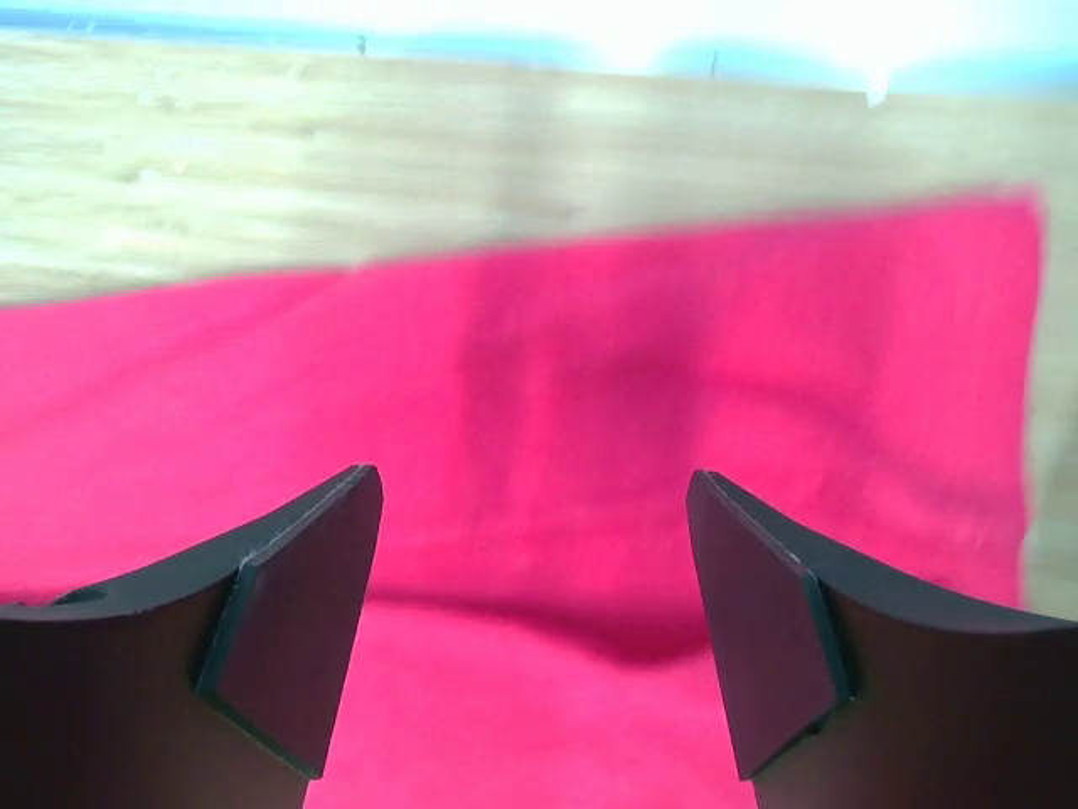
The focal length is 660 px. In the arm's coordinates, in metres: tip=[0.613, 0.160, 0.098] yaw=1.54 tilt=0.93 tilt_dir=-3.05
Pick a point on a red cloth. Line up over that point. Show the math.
Red cloth: at (536, 395)
Spot straight below the gripper: (566, 467)
Error right in the picture ≈ -0.010 m
Error up in the picture ≈ 0.024 m
Picture right, in the arm's axes = (cos(yaw), sin(yaw)) = (cos(1.54), sin(1.54)) = (0.031, 1.000)
Picture up, in the arm's axes = (-sin(yaw), cos(yaw)) = (-1.000, 0.031)
Move = error right * picture right + error up * picture up = -0.010 * (0.031, 1.000) + 0.024 * (-1.000, 0.031) = (-0.024, -0.009) m
Target = tip + move = (0.613, 0.160) + (-0.024, -0.009) = (0.589, 0.151) m
Distance to move = sqrt((-0.024)^2 + (-0.009)^2) = 0.026 m
Lined up before the move (within 0.02 m)? 0.026 >= 0.02, so no
